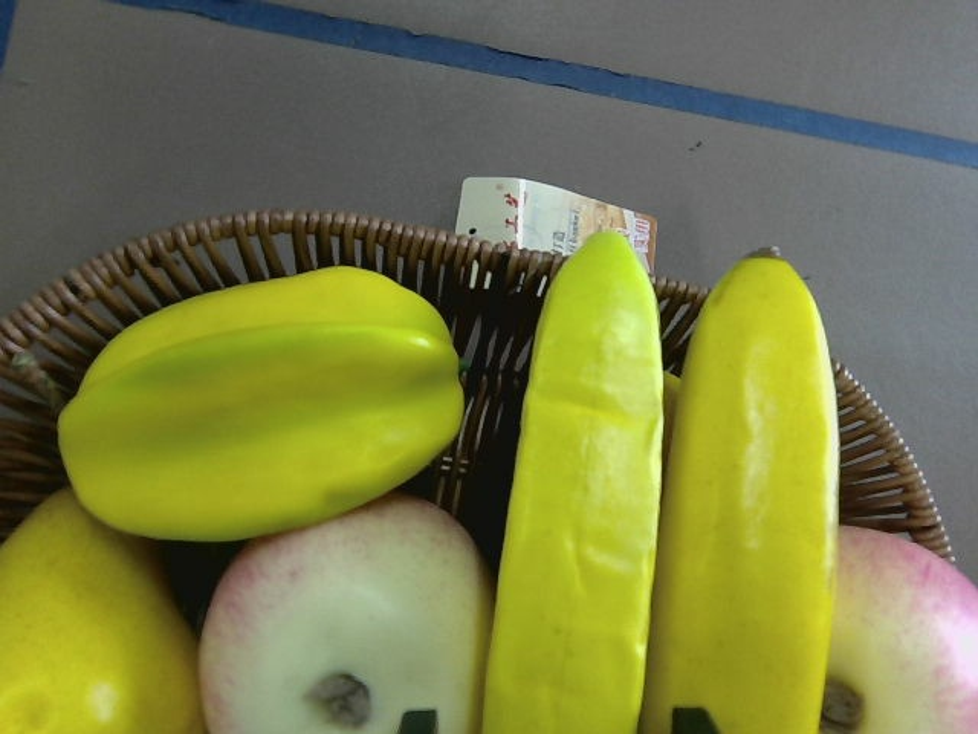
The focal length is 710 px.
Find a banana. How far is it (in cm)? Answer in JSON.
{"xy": [566, 672], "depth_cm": 14.0}
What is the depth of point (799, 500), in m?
0.151
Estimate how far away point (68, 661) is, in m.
0.154
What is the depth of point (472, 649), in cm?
16.2
